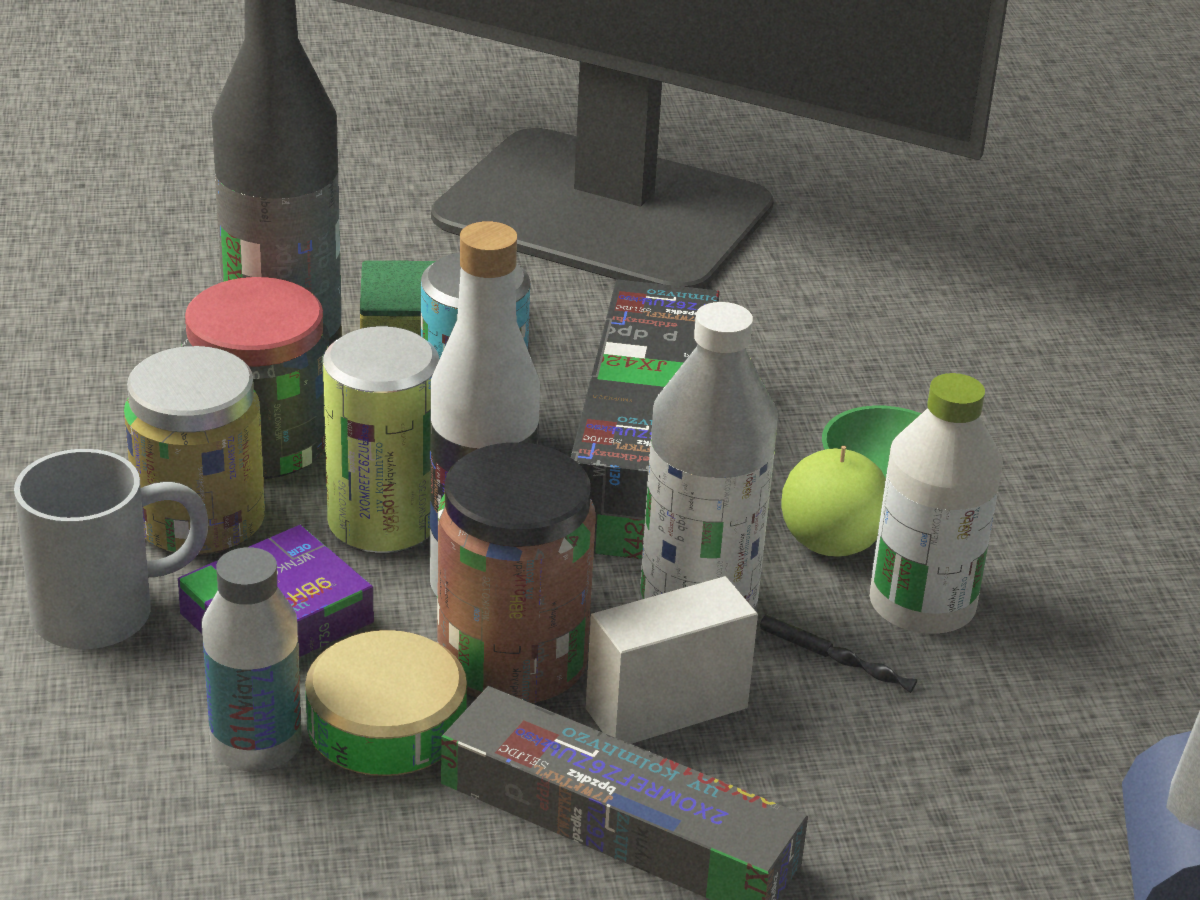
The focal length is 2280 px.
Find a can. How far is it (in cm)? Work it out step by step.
Location: (383, 702)
Edges: (306, 703), (465, 703)
Size in pixels = 465 - 306 = 159 px
Actual size: about 8.3 cm
Distance = focal length * actual size / size in pixels = 2280 * 8.3 / 159 = 119.0 cm
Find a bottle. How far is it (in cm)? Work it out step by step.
Location: (710, 464)
Edges: (698, 583), (726, 302)
Size in pixels = sqrt((726 - 698)^2 + (583 - 302)^2) = 282 px
Actual size: about 16.1 cm
Distance = focal length * actual size / size in pixels = 2280 * 16.1 / 282 = 130.2 cm
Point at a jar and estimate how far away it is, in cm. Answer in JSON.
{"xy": [197, 443], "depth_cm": 128.6}
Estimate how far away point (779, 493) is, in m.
1.42
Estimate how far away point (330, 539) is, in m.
1.36
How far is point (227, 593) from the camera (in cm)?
113.7
